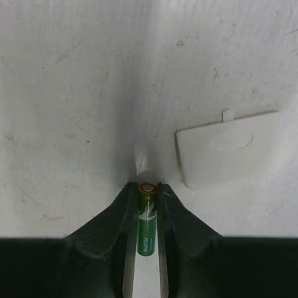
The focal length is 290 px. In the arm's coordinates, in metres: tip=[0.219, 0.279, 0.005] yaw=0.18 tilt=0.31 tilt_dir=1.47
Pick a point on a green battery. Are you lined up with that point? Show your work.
Green battery: pixel (147, 222)
Spot straight below the gripper: (146, 190)
Error right in the picture ≈ -0.001 m
Error up in the picture ≈ -0.010 m
Picture right, in the arm's axes = (cos(yaw), sin(yaw)) = (cos(0.18), sin(0.18)) = (0.984, 0.179)
Picture up, in the arm's axes = (-sin(yaw), cos(yaw)) = (-0.179, 0.984)
Move = error right × picture right + error up × picture up = -0.001 × (0.984, 0.179) + (-0.010) × (-0.179, 0.984) = (0.001, -0.010) m
Goal = tip + move = (0.219, 0.279) + (0.001, -0.010) = (0.220, 0.269) m
Distance to move = √(0.001² + (-0.010)²) = 0.010 m
Lined up (within 0.02 m)? 0.010 < 0.02, so yes
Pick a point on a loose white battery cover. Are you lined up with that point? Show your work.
Loose white battery cover: pixel (231, 146)
Spot straight below the gripper: (146, 190)
Error right in the picture ≈ 0.039 m
Error up in the picture ≈ 0.026 m
Picture right, in the arm's axes = (cos(yaw), sin(yaw)) = (cos(0.18), sin(0.18)) = (0.984, 0.179)
Picture up, in the arm's axes = (-sin(yaw), cos(yaw)) = (-0.179, 0.984)
Move = error right × picture right + error up × picture up = 0.039 × (0.984, 0.179) + 0.026 × (-0.179, 0.984) = (0.034, 0.033) m
Goal = tip + move = (0.219, 0.279) + (0.034, 0.033) = (0.253, 0.312) m
Distance to move = √(0.034² + 0.033²) = 0.047 m
Lined up (within 0.02 m)? 0.047 ≥ 0.02, so no
